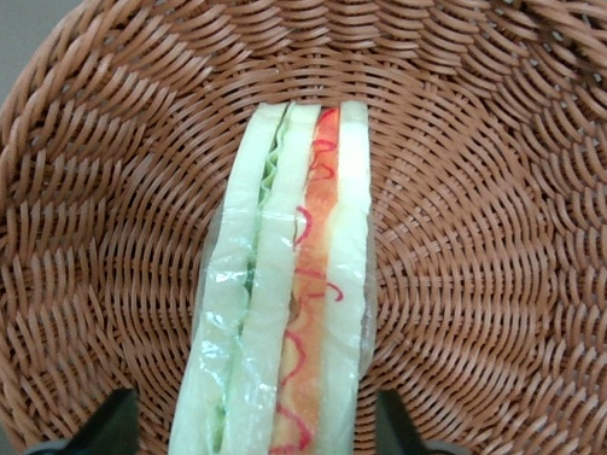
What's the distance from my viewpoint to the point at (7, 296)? 18.8 centimetres.
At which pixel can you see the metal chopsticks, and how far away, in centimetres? No metal chopsticks visible.
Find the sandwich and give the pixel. (285, 321)
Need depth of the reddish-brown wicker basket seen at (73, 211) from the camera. 20.5 centimetres.
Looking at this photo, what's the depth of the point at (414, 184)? 21.3 centimetres.
